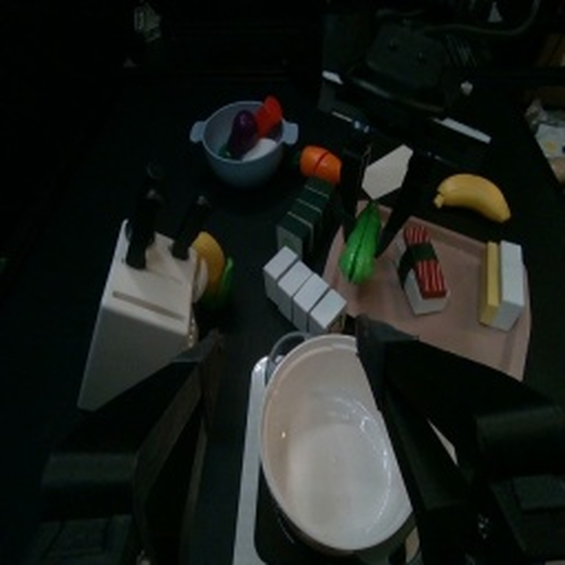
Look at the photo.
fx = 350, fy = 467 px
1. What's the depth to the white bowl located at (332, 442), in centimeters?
28.7
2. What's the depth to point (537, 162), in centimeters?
52.0
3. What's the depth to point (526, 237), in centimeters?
44.8
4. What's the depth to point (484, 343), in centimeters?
37.2
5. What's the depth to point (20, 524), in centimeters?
30.3
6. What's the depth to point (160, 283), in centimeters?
27.5
